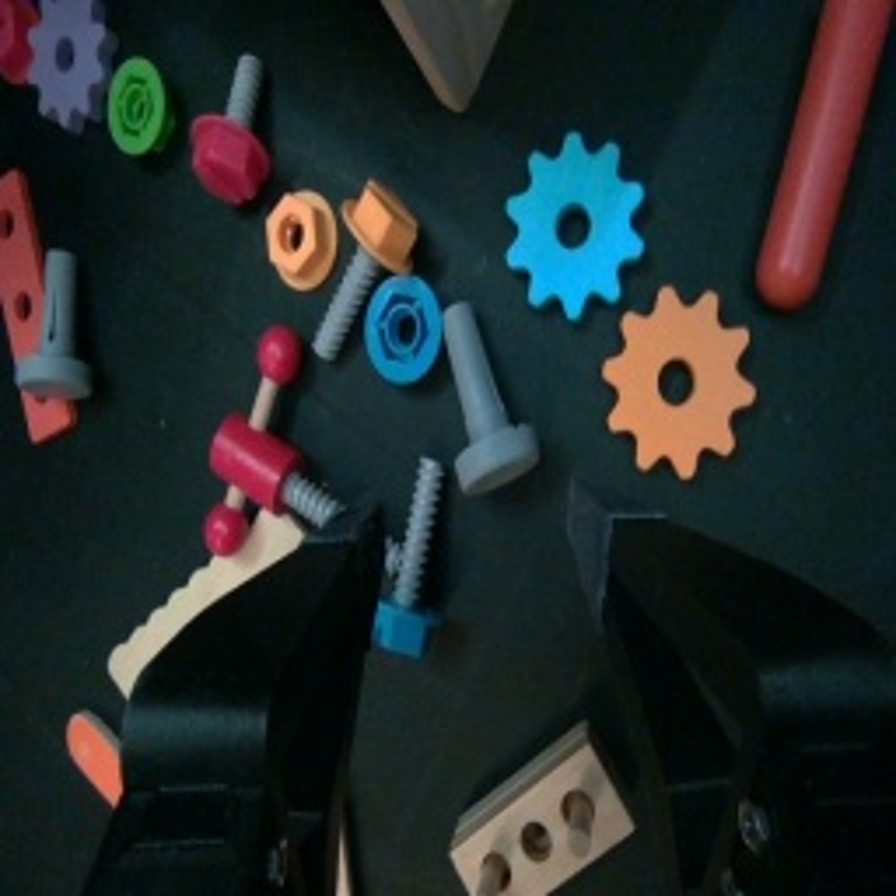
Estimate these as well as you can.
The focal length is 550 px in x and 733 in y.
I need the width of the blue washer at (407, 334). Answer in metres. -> 0.033 metres
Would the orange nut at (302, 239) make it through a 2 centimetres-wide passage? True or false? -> false
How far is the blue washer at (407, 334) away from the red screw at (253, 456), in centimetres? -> 7.9 centimetres
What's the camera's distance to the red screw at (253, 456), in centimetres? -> 24.2 centimetres
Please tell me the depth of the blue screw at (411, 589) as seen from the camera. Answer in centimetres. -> 22.4 centimetres
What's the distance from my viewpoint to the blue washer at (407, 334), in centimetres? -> 23.5 centimetres
